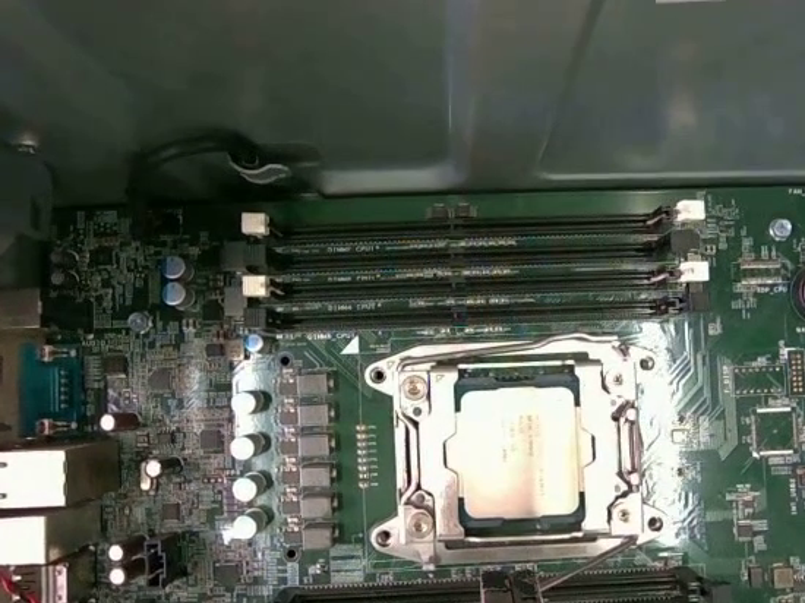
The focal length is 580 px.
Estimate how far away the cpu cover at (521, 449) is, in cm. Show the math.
Physical span ≈ 8.3 cm
Edge pixels: (396, 455), (640, 444)
Apparent span = √((640 − 396)² + (455 − 444)²) = 244 px
Distance = focal length × physical span ÷ apparent span = 580 × 8.3 ÷ 244 = 19.7 cm
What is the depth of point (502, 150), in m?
0.178
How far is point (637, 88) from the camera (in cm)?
14.3
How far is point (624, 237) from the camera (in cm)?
20.4
